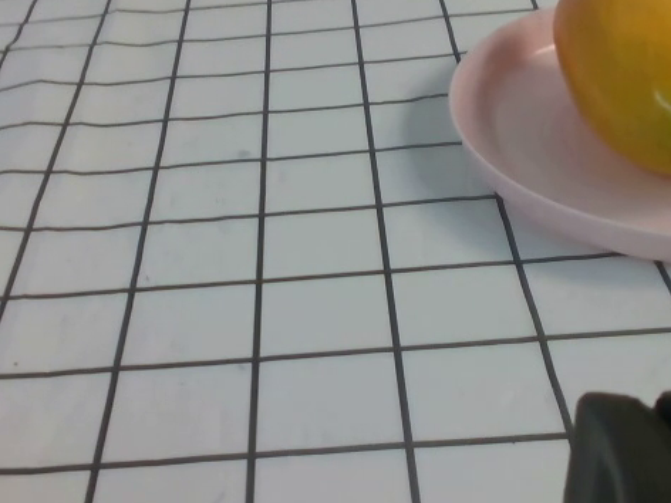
Straight-line distance, the checked cloth at (215,279) to the pink plate at (530,137) (mm)?
149 millimeters.

What distance separates pixel (535,63) from the camera (mm)?
406 millimeters.

Estimate how far from the lens the pink plate at (530,137) is. Measure in mm.
369 millimeters.

how about the checked cloth at (215,279), is it farther than 200 millimeters from the camera
True or false?
True.

need distance pixel (185,387) to pixel (644,483)
Measure in mm.
210 millimeters.

What's the depth to pixel (491,459) (mm)?
253 millimeters.

